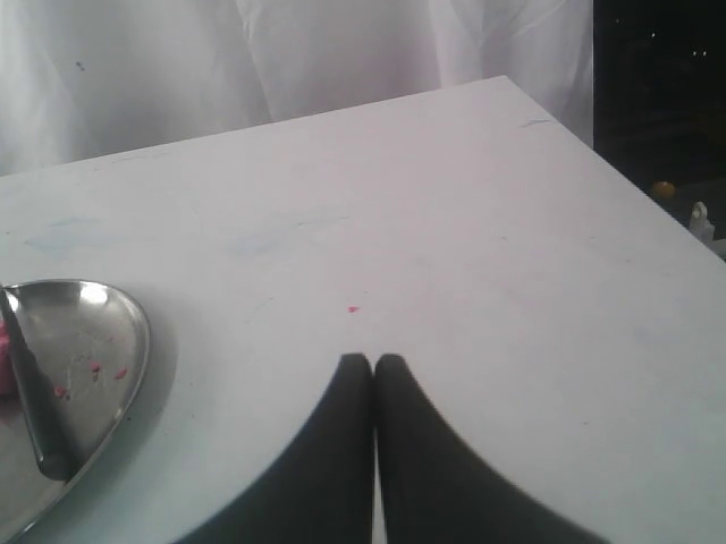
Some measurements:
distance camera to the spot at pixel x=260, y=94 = 75.5 cm.
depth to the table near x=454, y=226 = 47.8 cm.
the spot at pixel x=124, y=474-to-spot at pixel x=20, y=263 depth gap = 20.7 cm.
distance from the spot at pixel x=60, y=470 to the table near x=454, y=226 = 32.8 cm.
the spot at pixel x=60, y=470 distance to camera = 31.3 cm.
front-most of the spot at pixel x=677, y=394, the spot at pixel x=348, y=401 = The spot at pixel x=348, y=401.
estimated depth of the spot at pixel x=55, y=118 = 74.4 cm.
